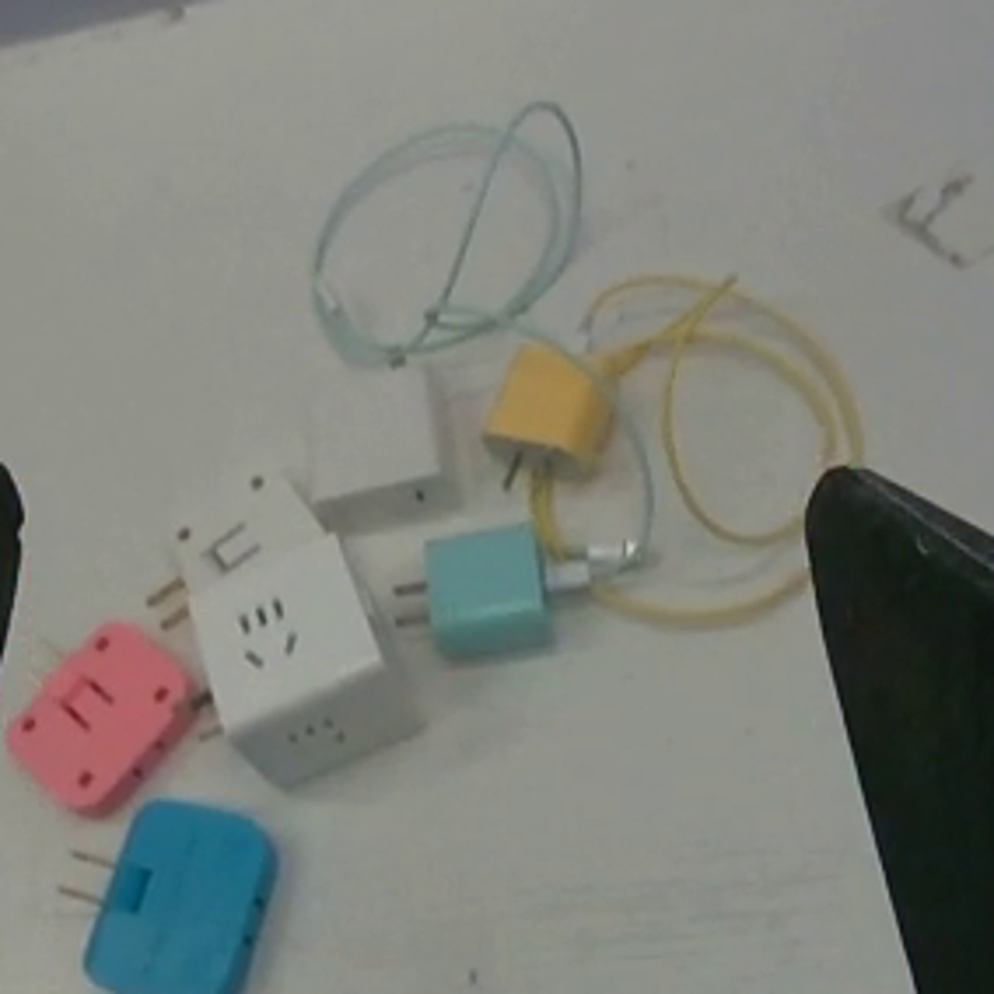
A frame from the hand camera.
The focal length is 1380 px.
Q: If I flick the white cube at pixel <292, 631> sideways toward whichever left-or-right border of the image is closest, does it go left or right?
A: left
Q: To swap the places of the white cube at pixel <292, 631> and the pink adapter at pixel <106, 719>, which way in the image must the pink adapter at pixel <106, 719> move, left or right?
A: right
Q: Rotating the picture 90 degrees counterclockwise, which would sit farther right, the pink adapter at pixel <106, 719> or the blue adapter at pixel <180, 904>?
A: the blue adapter
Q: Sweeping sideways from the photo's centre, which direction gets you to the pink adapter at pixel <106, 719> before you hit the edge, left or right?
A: left
